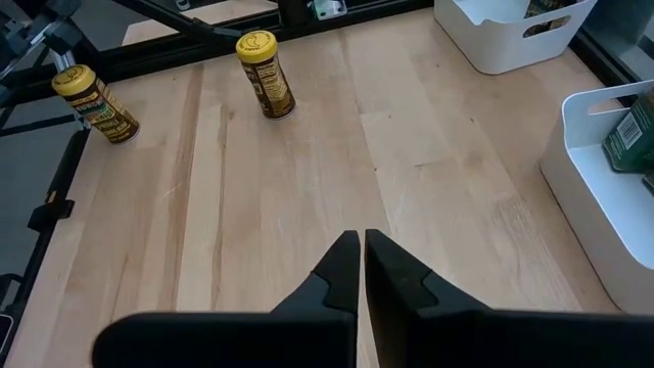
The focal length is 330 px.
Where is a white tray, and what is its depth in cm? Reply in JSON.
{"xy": [596, 213], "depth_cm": 27.6}
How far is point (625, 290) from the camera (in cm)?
26.4
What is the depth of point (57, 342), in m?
0.340
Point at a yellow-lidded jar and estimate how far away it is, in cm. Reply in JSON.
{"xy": [258, 44], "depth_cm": 38.6}
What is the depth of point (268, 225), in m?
0.376
